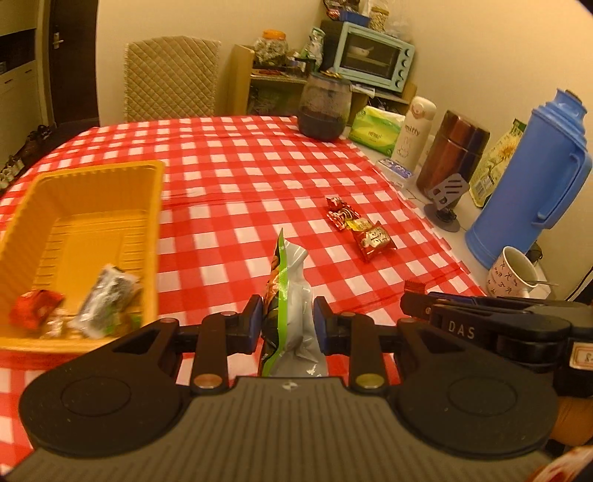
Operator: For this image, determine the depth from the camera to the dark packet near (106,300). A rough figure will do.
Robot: I'd estimate 23 centimetres.
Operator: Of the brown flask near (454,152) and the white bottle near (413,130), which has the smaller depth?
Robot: The brown flask sits closer.
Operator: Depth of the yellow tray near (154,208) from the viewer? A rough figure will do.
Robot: About 28 centimetres from the camera.
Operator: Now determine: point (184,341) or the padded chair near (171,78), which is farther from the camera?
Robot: The farther one is the padded chair near (171,78).
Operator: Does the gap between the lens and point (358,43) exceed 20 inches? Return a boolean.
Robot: true
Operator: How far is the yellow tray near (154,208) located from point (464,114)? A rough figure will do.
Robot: Estimated: 129 centimetres.
